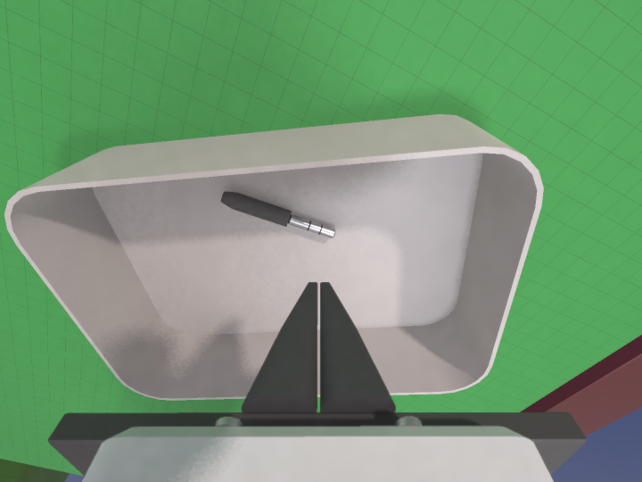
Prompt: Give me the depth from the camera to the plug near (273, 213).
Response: About 18.5 cm

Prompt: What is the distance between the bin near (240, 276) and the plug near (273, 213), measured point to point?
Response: About 6.5 cm

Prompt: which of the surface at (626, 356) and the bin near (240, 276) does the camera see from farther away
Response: The surface at (626, 356)

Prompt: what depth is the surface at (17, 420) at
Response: About 35.7 cm

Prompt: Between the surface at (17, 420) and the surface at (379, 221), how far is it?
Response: About 46.9 cm

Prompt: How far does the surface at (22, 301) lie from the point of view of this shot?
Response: About 25.1 cm

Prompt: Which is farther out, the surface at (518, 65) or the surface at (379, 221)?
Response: The surface at (379, 221)

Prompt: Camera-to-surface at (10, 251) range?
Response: About 22.4 cm

